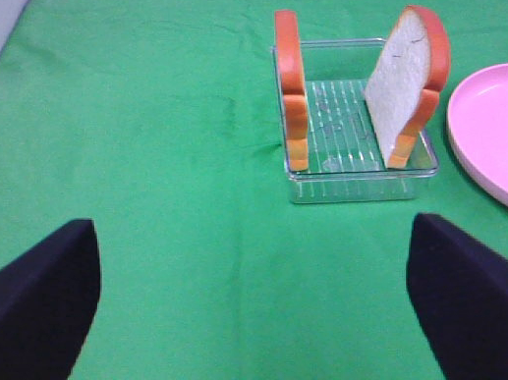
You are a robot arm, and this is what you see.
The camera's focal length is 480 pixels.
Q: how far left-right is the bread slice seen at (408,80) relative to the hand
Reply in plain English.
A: About 14.4 cm to the right, I think.
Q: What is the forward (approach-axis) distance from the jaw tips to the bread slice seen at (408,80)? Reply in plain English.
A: The bread slice seen at (408,80) is 31.8 cm ahead.
